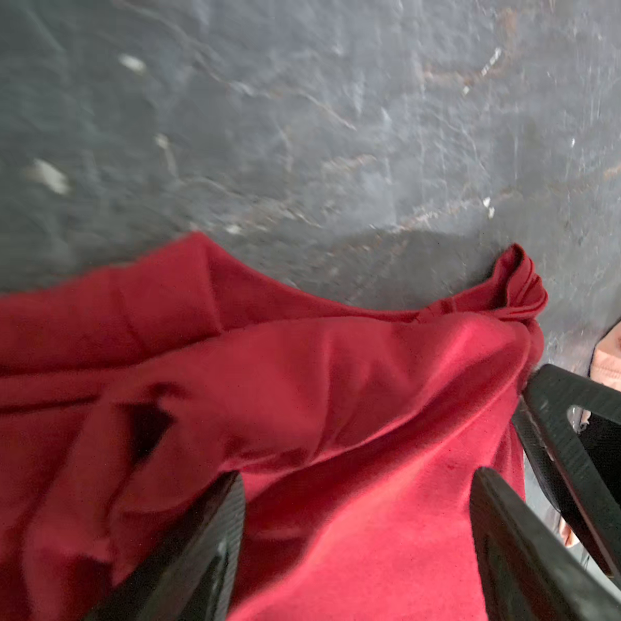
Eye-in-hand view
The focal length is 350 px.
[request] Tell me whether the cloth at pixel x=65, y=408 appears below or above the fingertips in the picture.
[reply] above
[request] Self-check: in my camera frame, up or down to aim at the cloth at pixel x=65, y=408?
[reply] up
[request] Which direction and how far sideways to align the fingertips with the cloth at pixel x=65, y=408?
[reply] left by 5.9 cm
